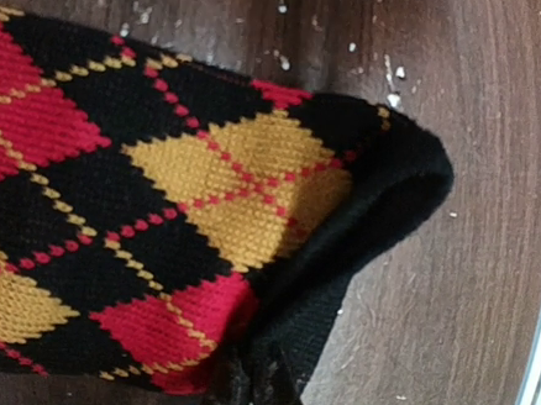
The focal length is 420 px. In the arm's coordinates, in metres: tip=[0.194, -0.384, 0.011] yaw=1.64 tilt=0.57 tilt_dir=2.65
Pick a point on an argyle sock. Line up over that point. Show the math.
Argyle sock: at (75, 199)
Going straight down, the gripper lands at: (245, 354)
Offset right in the picture ~ -0.039 m
Offset up in the picture ~ 0.041 m
Picture right, in the arm's axes = (cos(yaw), sin(yaw)) = (cos(1.64), sin(1.64)) = (-0.069, 0.998)
Picture up, in the arm's axes = (-sin(yaw), cos(yaw)) = (-0.998, -0.069)
Move = offset right * picture right + offset up * picture up = -0.039 * (-0.069, 0.998) + 0.041 * (-0.998, -0.069) = (-0.038, -0.042) m
Target = tip + move = (0.194, -0.384) + (-0.038, -0.042) = (0.156, -0.426) m
Distance to move = sqrt((-0.038)**2 + (-0.042)**2) = 0.057 m
Lined up before moving (within 0.02 m)? 0.057 >= 0.02, so no
